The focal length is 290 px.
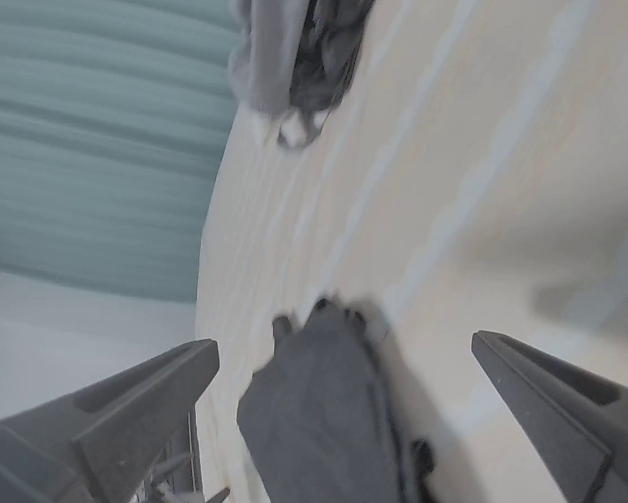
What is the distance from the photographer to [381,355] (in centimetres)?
18.0

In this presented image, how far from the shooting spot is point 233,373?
1.776ft

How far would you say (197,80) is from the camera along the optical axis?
1.293 metres

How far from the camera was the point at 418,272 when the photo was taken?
0.515 ft

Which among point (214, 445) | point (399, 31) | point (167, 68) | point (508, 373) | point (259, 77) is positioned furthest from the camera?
point (167, 68)

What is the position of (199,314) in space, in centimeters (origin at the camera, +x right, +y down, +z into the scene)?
(-49.6, 28.2, 123.4)

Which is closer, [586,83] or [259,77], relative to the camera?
[586,83]

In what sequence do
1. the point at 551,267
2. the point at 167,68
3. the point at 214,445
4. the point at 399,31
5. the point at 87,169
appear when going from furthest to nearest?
the point at 87,169 > the point at 167,68 > the point at 214,445 > the point at 399,31 > the point at 551,267

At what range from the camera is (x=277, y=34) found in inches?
8.44

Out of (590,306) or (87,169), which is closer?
(590,306)

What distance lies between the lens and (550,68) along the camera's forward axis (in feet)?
0.276

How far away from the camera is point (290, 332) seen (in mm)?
293

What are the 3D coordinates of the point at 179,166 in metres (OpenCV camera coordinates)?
(-0.853, -0.502, 1.669)

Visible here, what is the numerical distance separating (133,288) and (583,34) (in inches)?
117.78

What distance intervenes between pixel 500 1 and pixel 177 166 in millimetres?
1879

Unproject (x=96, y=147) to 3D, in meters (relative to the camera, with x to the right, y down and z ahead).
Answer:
(-1.327, -0.561, 1.434)

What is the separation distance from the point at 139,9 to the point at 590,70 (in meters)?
1.671

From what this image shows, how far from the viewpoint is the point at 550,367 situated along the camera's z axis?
5.9 cm

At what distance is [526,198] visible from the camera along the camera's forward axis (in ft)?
0.331

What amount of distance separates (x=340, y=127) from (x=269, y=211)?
0.203 meters

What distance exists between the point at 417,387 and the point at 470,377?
3.6 cm

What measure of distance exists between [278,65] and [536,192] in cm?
23.3

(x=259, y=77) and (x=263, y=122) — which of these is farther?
(x=263, y=122)
